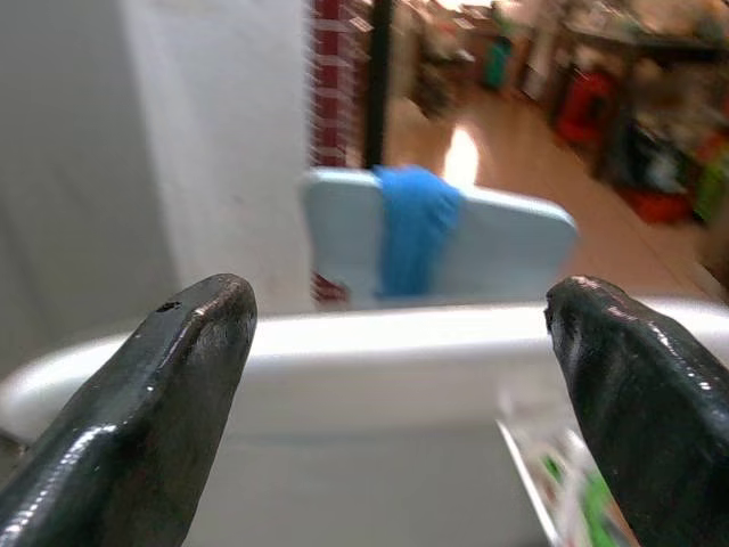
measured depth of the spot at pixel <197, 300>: 82 mm
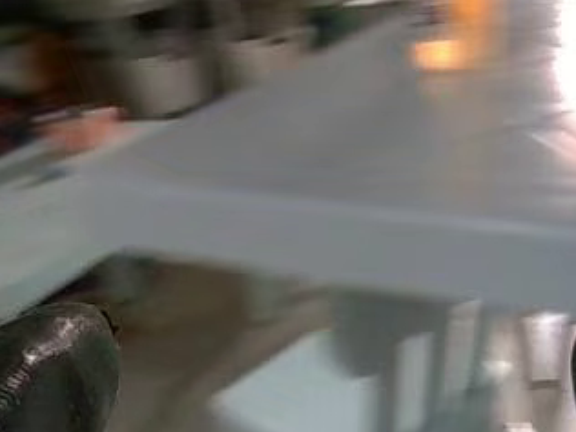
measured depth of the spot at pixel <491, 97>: 455 mm
